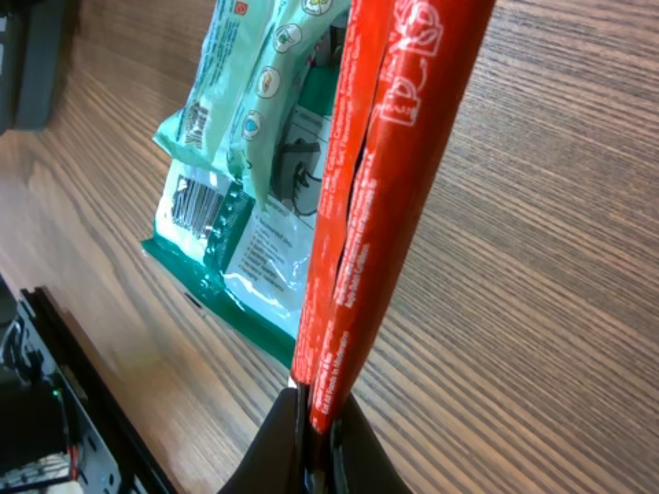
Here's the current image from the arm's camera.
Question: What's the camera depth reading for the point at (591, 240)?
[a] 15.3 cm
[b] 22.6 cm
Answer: a

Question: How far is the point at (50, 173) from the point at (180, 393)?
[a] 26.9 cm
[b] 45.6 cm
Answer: a

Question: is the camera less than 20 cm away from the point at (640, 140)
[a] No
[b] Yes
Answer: b

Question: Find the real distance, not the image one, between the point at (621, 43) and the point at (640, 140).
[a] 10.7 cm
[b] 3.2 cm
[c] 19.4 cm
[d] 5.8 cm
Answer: b

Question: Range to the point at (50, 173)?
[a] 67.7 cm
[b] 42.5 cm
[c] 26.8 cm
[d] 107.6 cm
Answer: b

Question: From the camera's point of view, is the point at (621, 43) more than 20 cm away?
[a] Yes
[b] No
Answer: b

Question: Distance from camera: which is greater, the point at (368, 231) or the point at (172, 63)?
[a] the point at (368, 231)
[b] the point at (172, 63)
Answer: b

